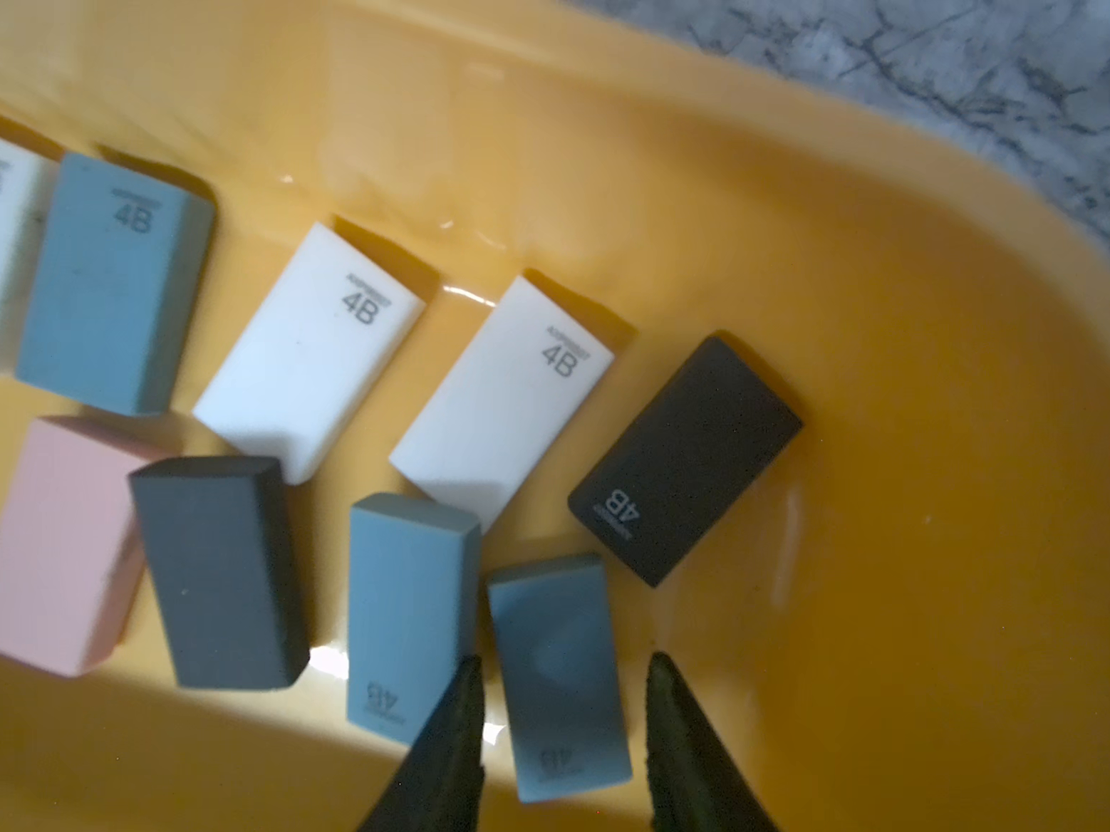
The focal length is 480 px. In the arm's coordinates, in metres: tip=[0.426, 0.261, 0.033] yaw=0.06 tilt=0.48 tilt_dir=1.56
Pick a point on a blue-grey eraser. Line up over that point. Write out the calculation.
Blue-grey eraser: at (560, 664)
Spot straight below the gripper: (570, 683)
Error right in the picture ≈ -0.003 m
Error up in the picture ≈ 0.004 m
Picture right, in the arm's axes = (cos(yaw), sin(yaw)) = (cos(0.06), sin(0.06)) = (0.998, 0.060)
Picture up, in the arm's axes = (-sin(yaw), cos(yaw)) = (-0.060, 0.998)
Move = error right × picture right + error up × picture up = -0.003 × (0.998, 0.060) + 0.004 × (-0.060, 0.998) = (-0.003, 0.004) m
Goal = tip + move = (0.426, 0.261) + (-0.003, 0.004) = (0.423, 0.265) m
Distance to move = √((-0.003)² + 0.004²) = 0.005 m
Lined up to begin with (within 0.02 m)? 0.005 < 0.02, so yes
